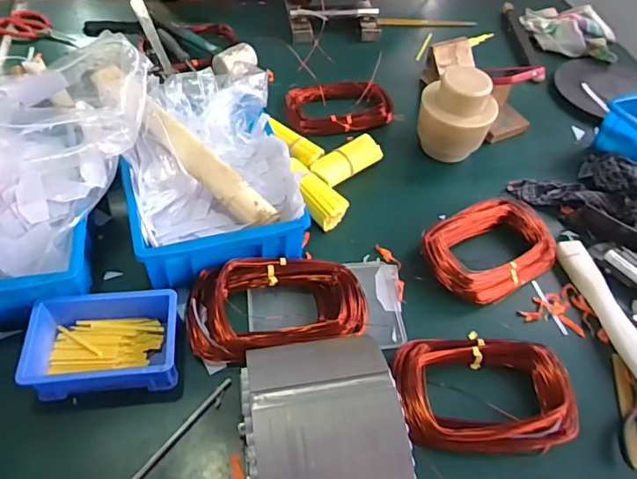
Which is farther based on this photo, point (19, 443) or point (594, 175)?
point (594, 175)

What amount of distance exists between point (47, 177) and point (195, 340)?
0.884 ft

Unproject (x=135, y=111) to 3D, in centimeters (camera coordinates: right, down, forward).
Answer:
(-22.2, -15.5, 60.1)

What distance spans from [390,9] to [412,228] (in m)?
0.773

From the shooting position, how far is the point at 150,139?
625 millimetres

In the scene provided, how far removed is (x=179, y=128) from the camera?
634 millimetres

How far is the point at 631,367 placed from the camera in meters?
0.589

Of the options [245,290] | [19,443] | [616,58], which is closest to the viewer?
[19,443]

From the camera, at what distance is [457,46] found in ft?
2.981

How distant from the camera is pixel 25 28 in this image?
941 millimetres

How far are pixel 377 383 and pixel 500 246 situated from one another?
1.393ft

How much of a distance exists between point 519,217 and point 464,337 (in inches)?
7.84

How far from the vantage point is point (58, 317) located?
554 mm

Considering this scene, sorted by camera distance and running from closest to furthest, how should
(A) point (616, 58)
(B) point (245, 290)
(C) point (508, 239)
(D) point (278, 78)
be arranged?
(B) point (245, 290) < (C) point (508, 239) < (D) point (278, 78) < (A) point (616, 58)

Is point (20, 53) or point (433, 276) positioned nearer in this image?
point (433, 276)

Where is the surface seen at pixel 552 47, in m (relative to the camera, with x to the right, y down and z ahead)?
(0.489, -0.402, 1.041)

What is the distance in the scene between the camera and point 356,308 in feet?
1.938

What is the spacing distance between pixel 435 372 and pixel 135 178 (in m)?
0.432

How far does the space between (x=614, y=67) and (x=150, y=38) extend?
913mm

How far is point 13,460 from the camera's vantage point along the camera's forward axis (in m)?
0.481

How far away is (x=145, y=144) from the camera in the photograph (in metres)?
0.622

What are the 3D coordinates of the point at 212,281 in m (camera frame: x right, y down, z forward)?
(-0.125, 0.049, 0.587)
